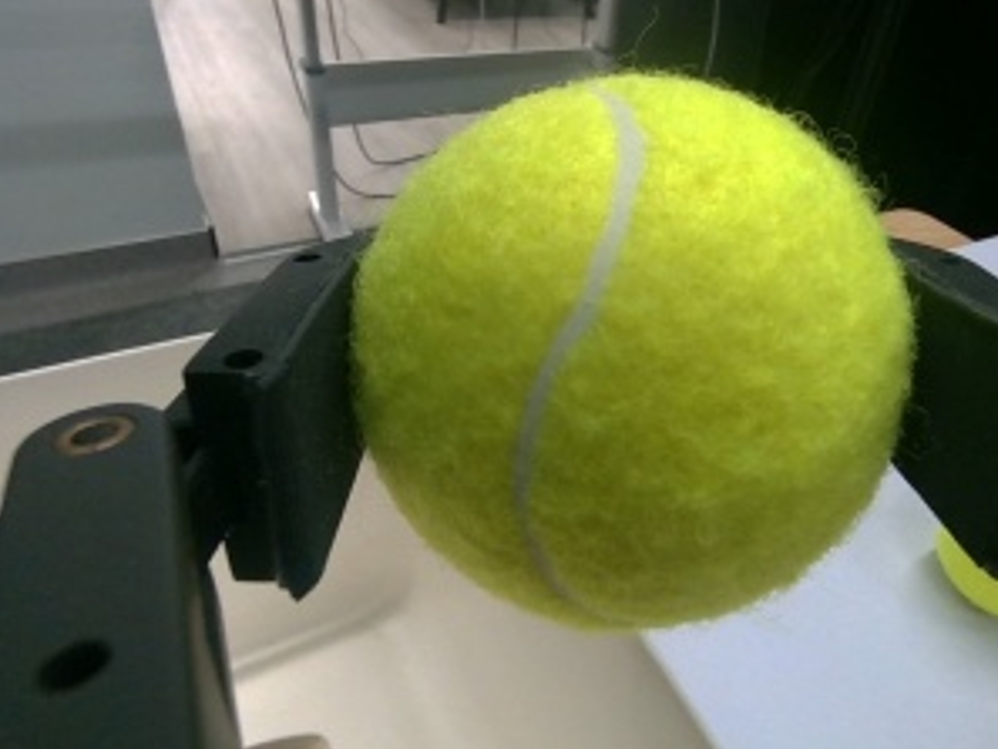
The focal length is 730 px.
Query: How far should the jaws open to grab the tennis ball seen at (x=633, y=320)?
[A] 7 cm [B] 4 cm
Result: A
